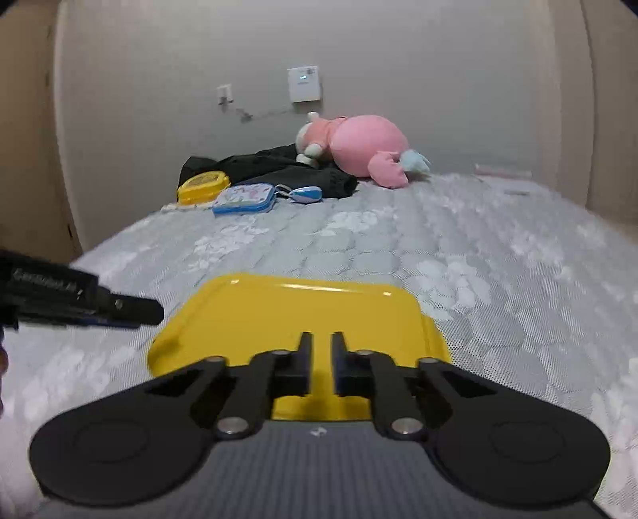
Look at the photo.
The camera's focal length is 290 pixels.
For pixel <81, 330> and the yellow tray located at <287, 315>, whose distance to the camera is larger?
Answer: Pixel <81, 330>.
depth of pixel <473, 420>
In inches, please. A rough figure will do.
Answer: 2 in.
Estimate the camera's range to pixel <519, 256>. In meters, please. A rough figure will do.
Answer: 0.42 m.
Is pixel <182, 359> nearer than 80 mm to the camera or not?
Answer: No.
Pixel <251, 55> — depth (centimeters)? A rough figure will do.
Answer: 105 cm.
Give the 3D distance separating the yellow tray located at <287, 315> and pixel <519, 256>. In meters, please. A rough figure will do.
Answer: 0.42 m.
